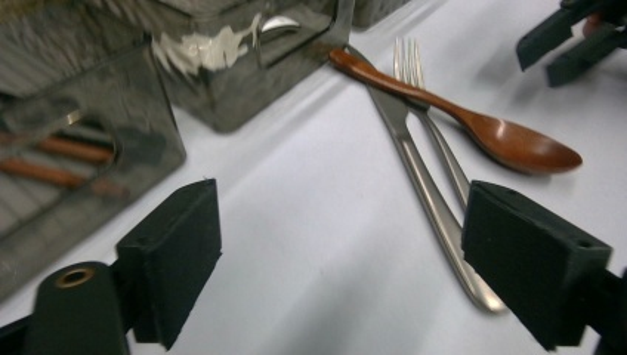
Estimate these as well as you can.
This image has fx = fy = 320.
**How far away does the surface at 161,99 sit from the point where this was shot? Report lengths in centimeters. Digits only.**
15.3

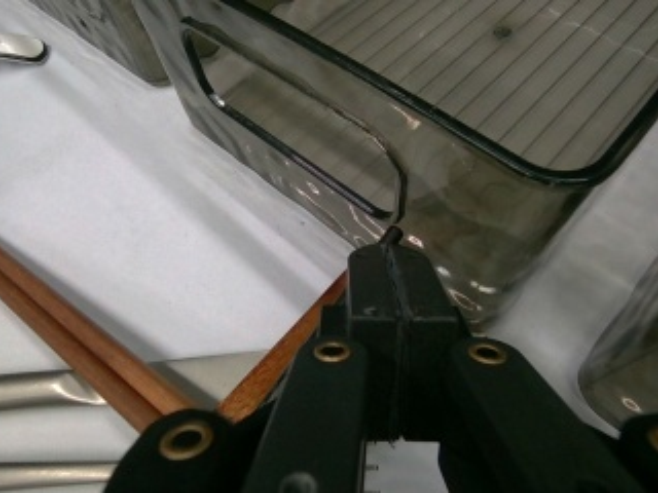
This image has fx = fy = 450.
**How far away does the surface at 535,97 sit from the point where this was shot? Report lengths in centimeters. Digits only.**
18.2

